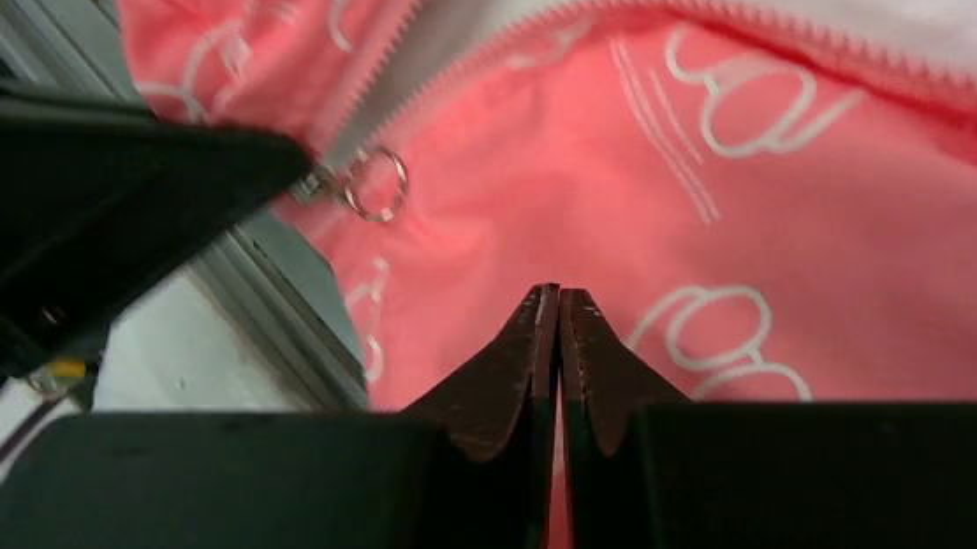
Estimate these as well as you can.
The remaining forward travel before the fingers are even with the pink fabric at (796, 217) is 0.011 m.
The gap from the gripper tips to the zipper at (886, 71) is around 0.081 m.
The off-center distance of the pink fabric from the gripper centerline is 0.050 m right.
